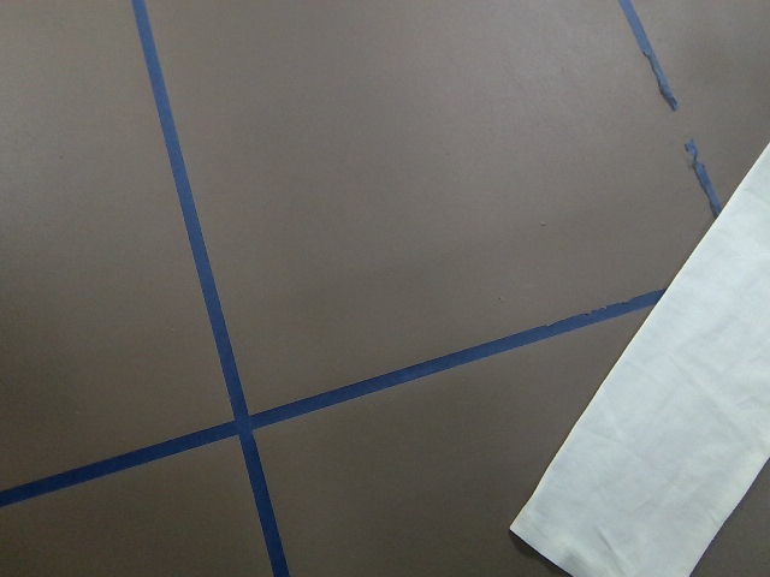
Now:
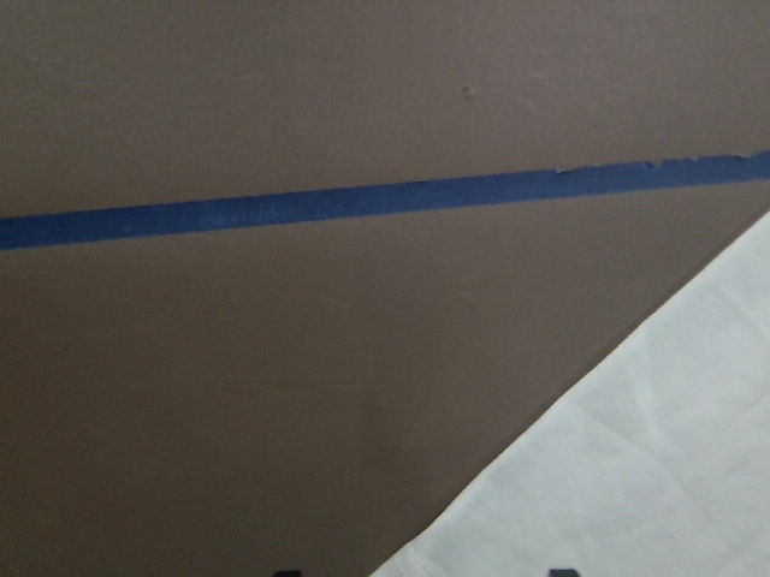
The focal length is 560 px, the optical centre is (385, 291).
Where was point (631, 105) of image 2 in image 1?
[571, 291]
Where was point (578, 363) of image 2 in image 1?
[578, 408]
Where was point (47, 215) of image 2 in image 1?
[337, 389]
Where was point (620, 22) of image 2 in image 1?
[557, 257]
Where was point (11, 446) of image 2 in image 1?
[340, 496]
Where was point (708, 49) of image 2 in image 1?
[597, 260]
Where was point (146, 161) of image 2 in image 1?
[373, 357]
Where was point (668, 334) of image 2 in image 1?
[613, 387]
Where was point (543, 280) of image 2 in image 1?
[553, 374]
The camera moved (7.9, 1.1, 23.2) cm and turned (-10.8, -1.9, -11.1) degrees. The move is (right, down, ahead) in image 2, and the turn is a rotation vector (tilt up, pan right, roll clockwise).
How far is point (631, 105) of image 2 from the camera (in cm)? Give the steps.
Same point in image 1: (571, 291)
Lens distortion: small
Without the rotation = (571, 291) rotated by (10.8, 1.9, 11.1) degrees = (601, 223)
Disparity in y = 223 - 105 = 118 px
Pixels from centre = 223 - 291 = -68 px
Depth = (focal length * move down - pixels from centre * move ahead) / disparity = (560 * 1.1 - (-68) * 23.2) / 118 = (616 - (-1577.6)) / 118 = 2193.6 / 118 = 18.6 cm
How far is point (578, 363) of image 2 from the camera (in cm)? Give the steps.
Same point in image 1: (578, 408)
Lens distortion: small
Without the rotation = (578, 408) rotated by (10.8, 1.9, 11.1) degrees = (578, 338)
Disparity in y = 338 - 363 = -25 px
Pixels from centre = 338 - 291 = 47 px
Depth = (focal length * move down - pixels from centre * move ahead) / disparity = (560 * 1.1 - 47 * 23.2) / (-25) = (616 - 1090.4) / (-25) = -474.4 / (-25) = 19.0 cm
